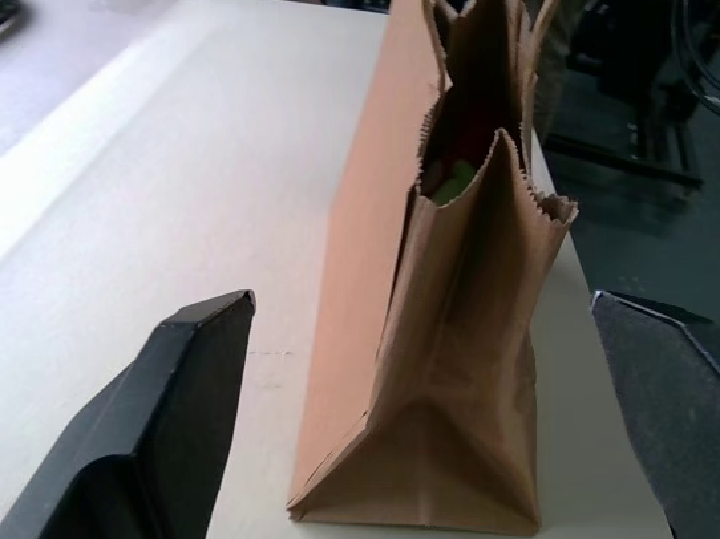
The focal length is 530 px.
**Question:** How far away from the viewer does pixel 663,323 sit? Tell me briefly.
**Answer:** It's roughly 7.9 cm from the lens.

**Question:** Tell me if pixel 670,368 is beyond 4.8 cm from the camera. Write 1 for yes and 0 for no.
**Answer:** 1

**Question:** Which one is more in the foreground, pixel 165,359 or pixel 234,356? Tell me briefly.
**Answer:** Should be pixel 165,359.

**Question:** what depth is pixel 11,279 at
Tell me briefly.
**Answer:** The camera is 26.7 cm from pixel 11,279.

